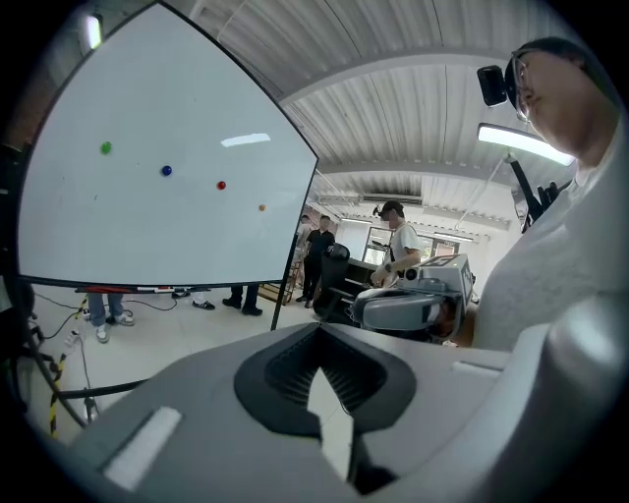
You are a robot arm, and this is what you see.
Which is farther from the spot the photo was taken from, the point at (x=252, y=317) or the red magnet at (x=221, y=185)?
Farther: the point at (x=252, y=317)
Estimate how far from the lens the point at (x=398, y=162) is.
Roughly 226 cm from the viewpoint.
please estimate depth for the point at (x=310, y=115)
Somewhere near 191 cm.
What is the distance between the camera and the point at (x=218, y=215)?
Looks like 50 cm.
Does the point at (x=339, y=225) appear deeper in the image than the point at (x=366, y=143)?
Yes.
